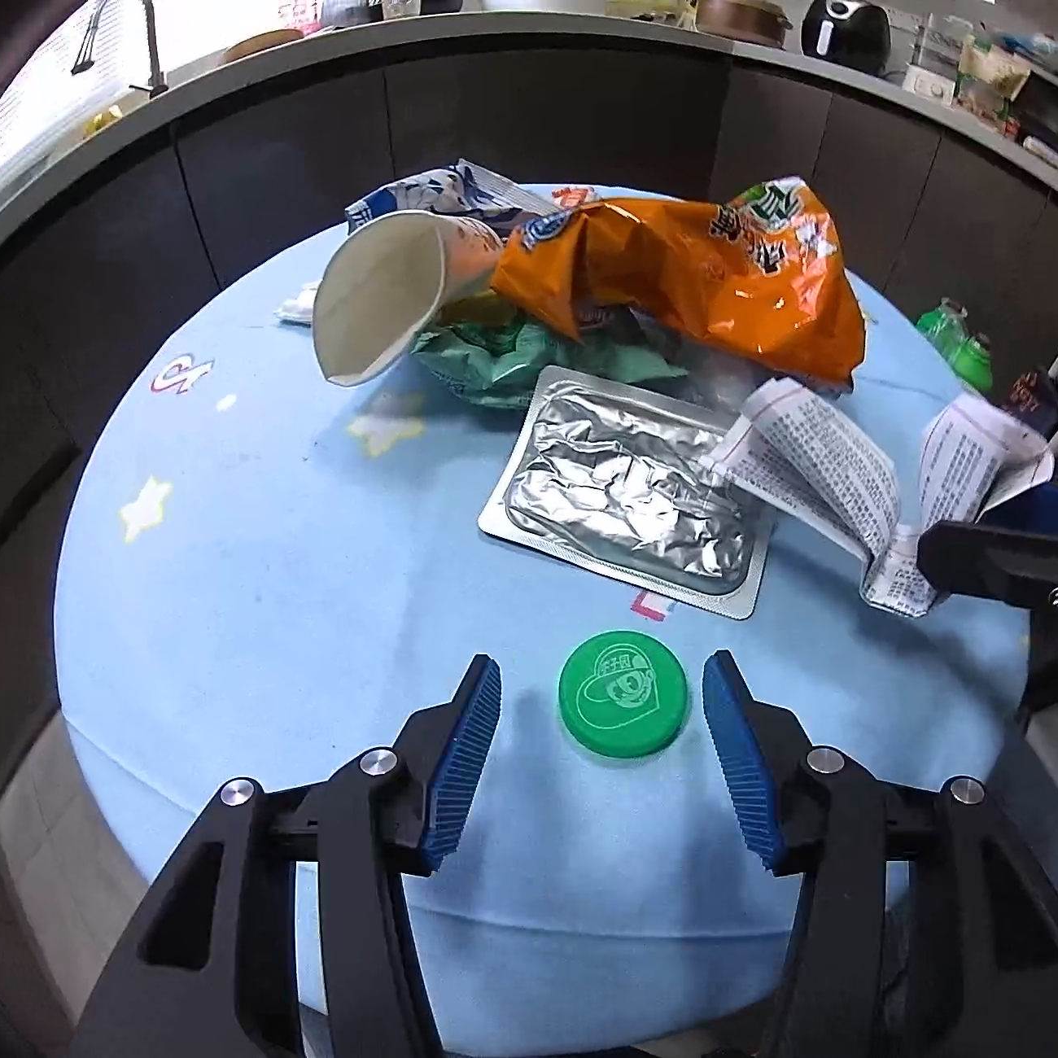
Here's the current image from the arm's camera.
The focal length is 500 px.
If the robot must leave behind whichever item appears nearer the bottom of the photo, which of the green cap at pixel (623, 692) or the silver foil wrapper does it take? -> the silver foil wrapper
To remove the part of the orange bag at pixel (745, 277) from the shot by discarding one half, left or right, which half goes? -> right
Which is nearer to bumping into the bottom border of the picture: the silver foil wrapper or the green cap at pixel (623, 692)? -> the green cap
